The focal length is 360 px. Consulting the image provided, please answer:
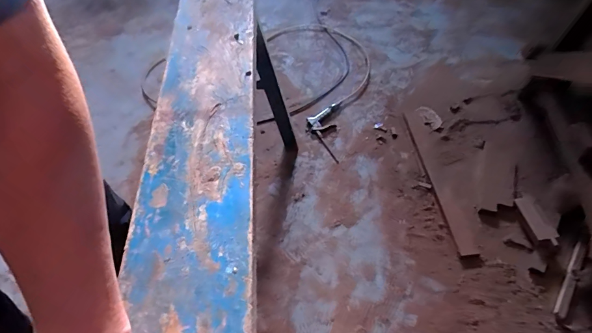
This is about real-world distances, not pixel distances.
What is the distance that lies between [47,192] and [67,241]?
38mm

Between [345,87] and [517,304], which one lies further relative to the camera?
[345,87]

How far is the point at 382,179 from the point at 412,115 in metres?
0.27

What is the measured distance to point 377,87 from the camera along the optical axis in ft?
4.25

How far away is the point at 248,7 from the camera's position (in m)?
0.65

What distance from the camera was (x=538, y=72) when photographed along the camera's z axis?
3.603ft

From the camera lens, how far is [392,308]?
84.8cm

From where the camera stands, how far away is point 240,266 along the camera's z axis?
0.39m

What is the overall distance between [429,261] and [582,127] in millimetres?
511

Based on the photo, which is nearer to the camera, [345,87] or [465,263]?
[465,263]

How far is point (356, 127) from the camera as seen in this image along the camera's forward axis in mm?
1158

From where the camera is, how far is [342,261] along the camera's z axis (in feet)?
2.98

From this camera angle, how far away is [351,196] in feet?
3.35

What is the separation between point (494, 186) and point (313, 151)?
51.5cm

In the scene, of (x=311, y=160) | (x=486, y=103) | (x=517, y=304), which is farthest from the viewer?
(x=486, y=103)

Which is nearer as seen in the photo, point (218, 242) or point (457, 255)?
point (218, 242)

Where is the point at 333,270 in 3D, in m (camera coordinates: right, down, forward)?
(0.093, 0.257, 0.897)

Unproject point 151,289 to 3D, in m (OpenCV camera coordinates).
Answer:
(-0.152, 0.129, 0.383)

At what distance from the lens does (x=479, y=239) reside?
0.95 meters

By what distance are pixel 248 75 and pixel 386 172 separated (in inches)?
24.26

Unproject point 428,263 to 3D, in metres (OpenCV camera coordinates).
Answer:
(0.332, 0.244, 0.908)

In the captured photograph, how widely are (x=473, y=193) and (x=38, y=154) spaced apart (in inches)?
40.45

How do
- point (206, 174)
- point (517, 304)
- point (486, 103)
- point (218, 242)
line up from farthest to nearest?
point (486, 103) > point (517, 304) > point (206, 174) > point (218, 242)
